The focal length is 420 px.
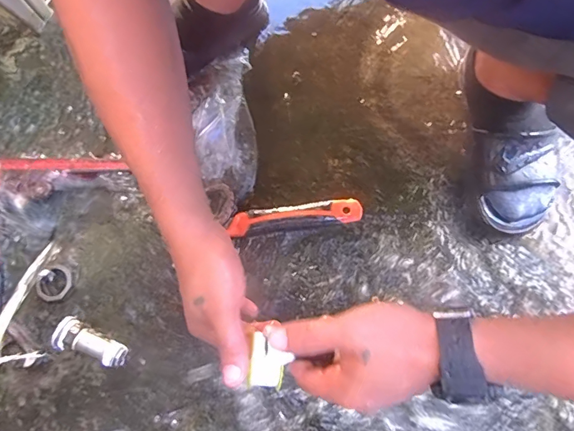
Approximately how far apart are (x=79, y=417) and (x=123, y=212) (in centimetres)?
25.4

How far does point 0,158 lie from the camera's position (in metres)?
0.559

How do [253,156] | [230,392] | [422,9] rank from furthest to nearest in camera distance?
[253,156] > [230,392] > [422,9]

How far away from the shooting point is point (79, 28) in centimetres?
29.2

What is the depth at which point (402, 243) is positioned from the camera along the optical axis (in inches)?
21.84

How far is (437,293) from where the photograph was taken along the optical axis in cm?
53.6

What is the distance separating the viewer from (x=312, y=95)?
1.981 feet

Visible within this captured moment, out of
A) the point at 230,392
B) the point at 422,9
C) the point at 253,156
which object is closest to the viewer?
the point at 422,9

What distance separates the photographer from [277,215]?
553 mm

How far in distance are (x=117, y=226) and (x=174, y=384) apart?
0.216 m

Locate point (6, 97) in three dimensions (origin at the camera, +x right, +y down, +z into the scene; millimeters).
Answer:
(-411, -174, 604)

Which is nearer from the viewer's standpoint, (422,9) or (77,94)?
(422,9)

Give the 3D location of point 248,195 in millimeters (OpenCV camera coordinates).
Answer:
(-52, -28, 567)

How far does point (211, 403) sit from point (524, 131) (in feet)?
1.660

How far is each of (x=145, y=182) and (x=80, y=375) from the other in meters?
0.323

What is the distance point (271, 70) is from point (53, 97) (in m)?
0.322

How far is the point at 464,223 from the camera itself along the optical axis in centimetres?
56.0

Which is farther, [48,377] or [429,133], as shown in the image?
[429,133]

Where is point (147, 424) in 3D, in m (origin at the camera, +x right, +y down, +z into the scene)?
(-0.167, 0.249, 0.507)

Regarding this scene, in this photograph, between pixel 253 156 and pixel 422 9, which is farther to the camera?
pixel 253 156

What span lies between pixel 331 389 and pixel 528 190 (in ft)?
1.226

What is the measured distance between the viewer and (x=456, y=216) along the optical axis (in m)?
0.562

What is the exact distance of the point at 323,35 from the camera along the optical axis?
0.622 meters
